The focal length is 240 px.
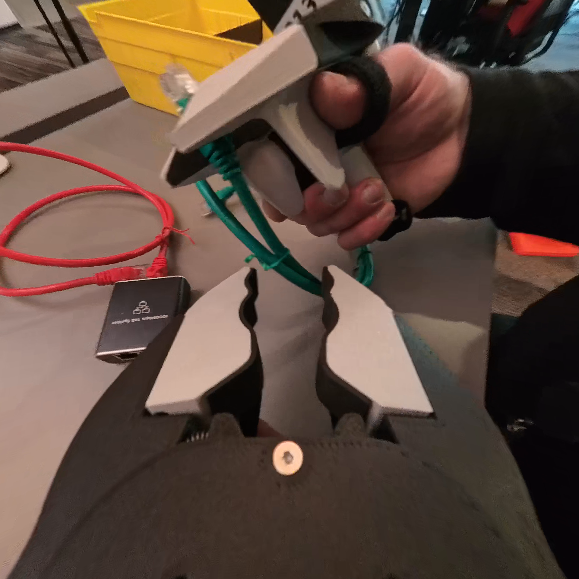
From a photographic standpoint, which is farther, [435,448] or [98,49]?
[98,49]

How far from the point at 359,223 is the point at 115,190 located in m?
0.27

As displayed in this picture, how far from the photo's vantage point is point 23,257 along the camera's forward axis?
0.513 ft

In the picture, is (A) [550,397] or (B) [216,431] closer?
(B) [216,431]

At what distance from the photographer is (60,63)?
2434 mm

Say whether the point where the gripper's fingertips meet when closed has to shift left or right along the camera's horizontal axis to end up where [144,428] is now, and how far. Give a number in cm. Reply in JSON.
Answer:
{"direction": "left", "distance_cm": 3.5}

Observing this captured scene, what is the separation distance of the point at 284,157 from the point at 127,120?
1.229 ft

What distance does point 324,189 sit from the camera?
13.7 centimetres

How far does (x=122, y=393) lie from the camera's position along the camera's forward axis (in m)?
0.07

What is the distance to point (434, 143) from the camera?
0.16 m

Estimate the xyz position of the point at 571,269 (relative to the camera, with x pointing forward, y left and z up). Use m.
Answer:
(1.217, -1.413, 0.102)

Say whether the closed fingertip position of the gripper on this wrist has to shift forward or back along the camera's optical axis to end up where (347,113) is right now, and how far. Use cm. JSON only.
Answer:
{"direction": "back", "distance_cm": 3.6}

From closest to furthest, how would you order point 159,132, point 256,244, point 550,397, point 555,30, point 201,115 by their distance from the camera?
point 201,115 → point 256,244 → point 550,397 → point 159,132 → point 555,30

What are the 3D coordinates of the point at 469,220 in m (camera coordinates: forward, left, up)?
(0.265, -0.196, 0.075)

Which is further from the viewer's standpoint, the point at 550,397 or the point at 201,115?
the point at 550,397

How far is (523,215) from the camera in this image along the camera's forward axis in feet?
0.64

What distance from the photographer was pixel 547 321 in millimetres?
177

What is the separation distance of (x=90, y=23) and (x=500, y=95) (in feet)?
1.57

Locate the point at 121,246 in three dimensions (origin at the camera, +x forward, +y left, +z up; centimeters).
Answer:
(23.3, 16.1, 4.1)

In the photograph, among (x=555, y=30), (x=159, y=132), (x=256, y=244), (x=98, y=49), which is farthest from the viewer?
(x=98, y=49)

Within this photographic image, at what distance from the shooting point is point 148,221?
0.824 ft

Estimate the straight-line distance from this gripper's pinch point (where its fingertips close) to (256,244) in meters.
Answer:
0.03

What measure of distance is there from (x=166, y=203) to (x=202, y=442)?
0.27 metres

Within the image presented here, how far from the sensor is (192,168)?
9.4 centimetres

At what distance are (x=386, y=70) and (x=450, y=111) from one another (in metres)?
0.06

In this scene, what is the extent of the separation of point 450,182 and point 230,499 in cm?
21.2

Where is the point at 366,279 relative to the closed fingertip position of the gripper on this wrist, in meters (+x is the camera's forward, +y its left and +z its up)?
(0.058, -0.063, -0.002)
